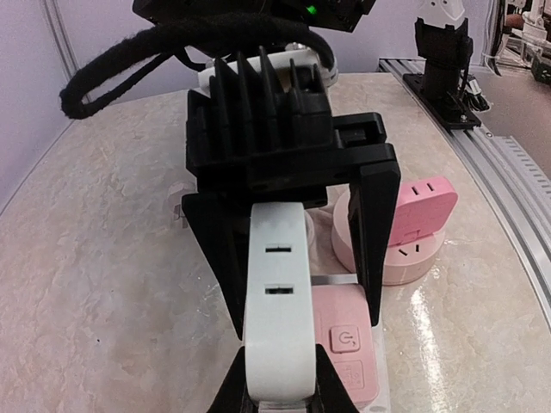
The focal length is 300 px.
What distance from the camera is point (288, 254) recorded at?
3.27 inches

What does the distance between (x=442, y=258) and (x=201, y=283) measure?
215mm

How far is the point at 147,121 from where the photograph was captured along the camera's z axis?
0.498 m

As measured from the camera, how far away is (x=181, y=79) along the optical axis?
63.7 cm

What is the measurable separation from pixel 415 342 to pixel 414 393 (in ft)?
0.131

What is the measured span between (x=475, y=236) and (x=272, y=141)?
0.908 ft

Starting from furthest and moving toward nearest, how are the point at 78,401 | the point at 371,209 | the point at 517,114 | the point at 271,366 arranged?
the point at 517,114
the point at 78,401
the point at 371,209
the point at 271,366

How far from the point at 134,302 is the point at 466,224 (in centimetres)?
32.7

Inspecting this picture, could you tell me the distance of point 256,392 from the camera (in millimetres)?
64

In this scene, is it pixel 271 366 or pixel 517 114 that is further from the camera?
pixel 517 114

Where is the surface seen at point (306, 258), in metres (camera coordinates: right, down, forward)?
(0.008, 0.014, 0.082)

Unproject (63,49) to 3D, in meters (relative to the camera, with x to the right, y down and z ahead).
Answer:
(-0.514, -0.380, 0.537)

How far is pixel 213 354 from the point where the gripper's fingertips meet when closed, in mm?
137

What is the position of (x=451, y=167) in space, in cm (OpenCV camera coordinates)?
(21.5, -4.9, 32.9)

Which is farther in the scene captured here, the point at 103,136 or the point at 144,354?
the point at 103,136

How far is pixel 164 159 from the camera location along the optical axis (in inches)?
15.70

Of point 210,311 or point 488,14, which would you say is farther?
point 488,14

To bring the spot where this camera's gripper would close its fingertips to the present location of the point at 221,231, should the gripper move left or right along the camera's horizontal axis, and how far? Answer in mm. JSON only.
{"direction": "left", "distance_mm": 26}

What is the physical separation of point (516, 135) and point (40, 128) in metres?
0.903

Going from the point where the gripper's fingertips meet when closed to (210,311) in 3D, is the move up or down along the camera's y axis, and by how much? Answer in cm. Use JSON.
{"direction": "down", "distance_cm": 3.4}

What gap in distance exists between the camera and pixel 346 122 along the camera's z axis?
13.7 cm

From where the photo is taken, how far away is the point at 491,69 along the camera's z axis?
0.559 meters

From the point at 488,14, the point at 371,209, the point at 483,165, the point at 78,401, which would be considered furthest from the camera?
the point at 488,14

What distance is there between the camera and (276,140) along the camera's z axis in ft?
0.214

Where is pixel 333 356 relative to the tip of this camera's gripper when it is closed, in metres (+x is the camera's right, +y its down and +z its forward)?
(0.022, 0.011, 0.019)

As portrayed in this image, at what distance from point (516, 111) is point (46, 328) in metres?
0.757

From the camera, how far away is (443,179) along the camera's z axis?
0.626 feet
